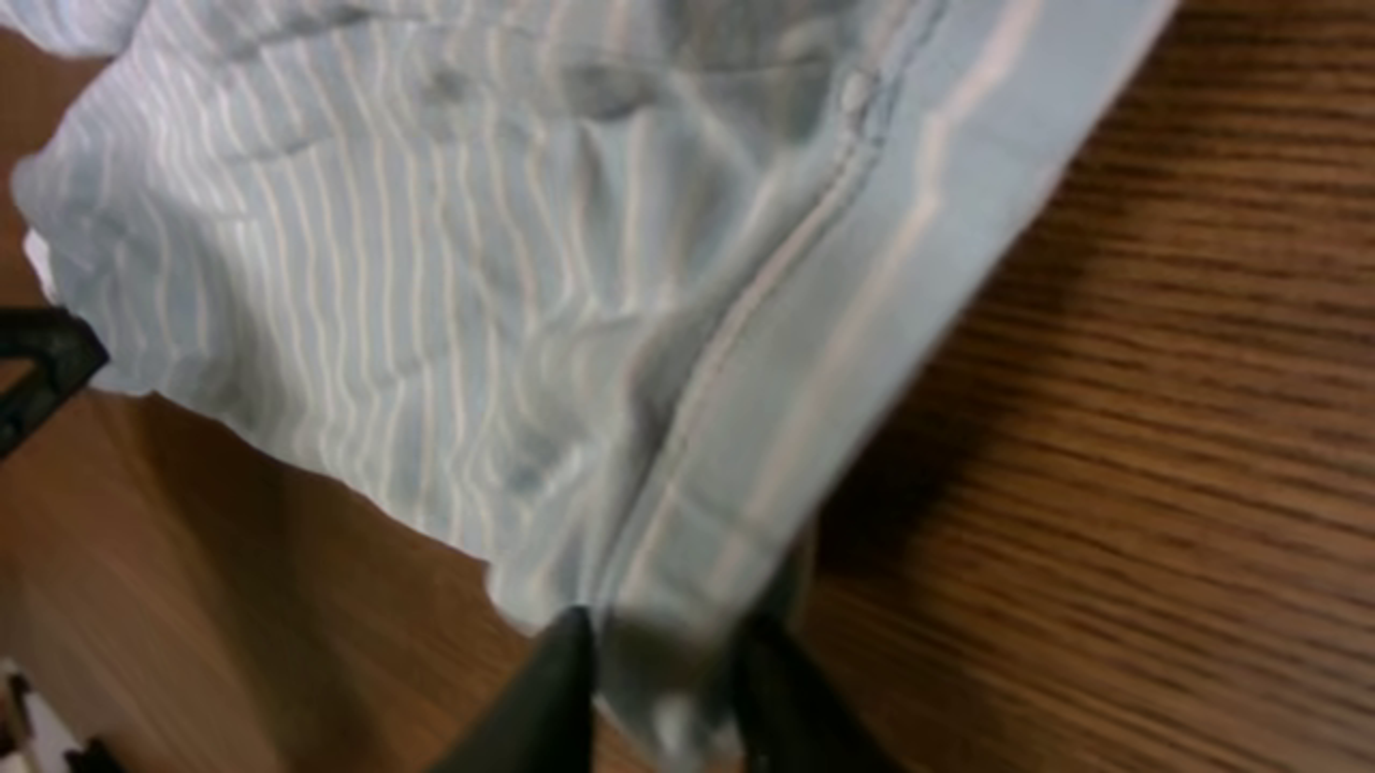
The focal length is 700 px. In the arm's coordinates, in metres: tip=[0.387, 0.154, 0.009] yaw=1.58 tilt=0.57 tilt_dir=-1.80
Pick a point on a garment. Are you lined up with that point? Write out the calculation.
Garment: pixel (546, 254)
Spot straight below the gripper: (679, 640)
Offset right in the image ≈ -0.036 m
Offset up in the image ≈ 0.048 m
Image right, in the arm's axes = (cos(yaw), sin(yaw)) = (cos(1.58), sin(1.58)) = (-0.009, 1.000)
Image up, in the arm's axes = (-sin(yaw), cos(yaw)) = (-1.000, -0.009)
Move = offset right × image right + offset up × image up = -0.036 × (-0.009, 1.000) + 0.048 × (-1.000, -0.009) = (-0.048, -0.036) m
Goal = tip + move = (0.387, 0.154) + (-0.048, -0.036) = (0.339, 0.118) m
Length of the move = √((-0.048)² + (-0.036)²) = 0.060 m
Lined up (within 0.02 m)? 0.060 ≥ 0.02, so no
